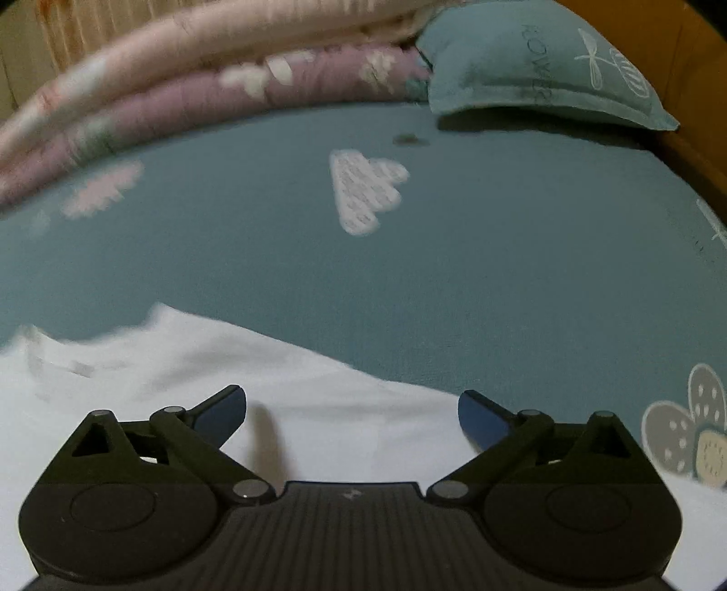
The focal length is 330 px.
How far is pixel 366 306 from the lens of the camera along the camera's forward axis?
0.663 feet

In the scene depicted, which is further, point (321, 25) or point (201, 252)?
point (321, 25)

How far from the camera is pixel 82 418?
16.1 centimetres

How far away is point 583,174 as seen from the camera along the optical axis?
0.29 meters

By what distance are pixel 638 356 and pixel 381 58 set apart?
0.50 metres

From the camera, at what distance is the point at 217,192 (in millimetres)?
308

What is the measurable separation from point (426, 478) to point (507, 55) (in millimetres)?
469

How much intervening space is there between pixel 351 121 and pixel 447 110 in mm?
126

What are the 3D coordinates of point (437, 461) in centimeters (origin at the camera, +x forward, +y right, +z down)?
(13.8, 3.9, 6.6)

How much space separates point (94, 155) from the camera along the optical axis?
1.486ft

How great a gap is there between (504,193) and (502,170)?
4.8cm

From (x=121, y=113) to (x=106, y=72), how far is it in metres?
0.09

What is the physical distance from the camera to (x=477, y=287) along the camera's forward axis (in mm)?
205

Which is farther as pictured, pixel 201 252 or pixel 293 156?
pixel 293 156

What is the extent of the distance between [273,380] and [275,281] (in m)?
0.08

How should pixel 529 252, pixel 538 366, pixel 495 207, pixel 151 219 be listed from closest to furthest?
pixel 538 366, pixel 529 252, pixel 495 207, pixel 151 219

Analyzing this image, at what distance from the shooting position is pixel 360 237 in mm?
242

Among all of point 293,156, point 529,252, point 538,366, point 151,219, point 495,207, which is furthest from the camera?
point 293,156

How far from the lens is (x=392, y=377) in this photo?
0.562 feet

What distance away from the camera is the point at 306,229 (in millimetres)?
253

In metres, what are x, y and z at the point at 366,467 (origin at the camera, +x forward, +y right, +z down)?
(0.140, 0.008, 0.068)

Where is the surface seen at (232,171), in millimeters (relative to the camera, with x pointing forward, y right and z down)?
(336, -129, -158)

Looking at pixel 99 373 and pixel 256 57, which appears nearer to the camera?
pixel 99 373
